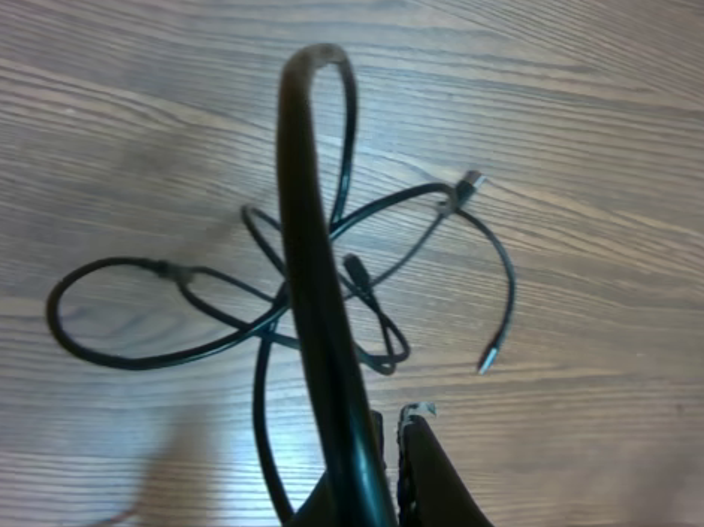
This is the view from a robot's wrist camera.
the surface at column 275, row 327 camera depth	41 cm.
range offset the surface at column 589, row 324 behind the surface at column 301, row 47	10 cm.
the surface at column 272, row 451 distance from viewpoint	43 cm.
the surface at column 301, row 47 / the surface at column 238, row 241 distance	16 cm.
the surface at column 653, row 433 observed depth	51 cm.
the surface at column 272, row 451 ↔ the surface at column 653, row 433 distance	42 cm.
